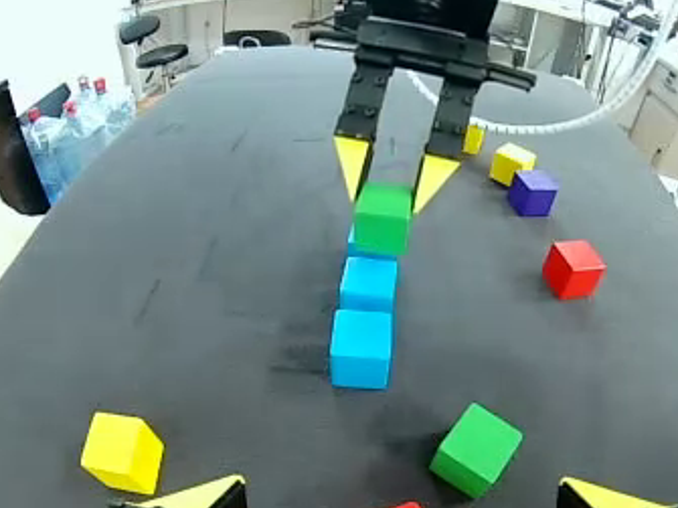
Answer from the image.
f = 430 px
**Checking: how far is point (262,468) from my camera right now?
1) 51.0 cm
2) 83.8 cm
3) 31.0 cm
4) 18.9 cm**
4

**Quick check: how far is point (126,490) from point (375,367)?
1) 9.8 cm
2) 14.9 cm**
2

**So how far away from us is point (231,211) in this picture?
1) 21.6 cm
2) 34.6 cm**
2

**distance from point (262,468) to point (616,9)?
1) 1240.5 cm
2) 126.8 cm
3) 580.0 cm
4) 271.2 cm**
4

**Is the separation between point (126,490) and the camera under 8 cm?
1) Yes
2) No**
2

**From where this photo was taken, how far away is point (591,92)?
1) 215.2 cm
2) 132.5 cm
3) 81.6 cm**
1

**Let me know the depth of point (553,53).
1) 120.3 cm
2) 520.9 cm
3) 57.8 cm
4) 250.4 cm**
4

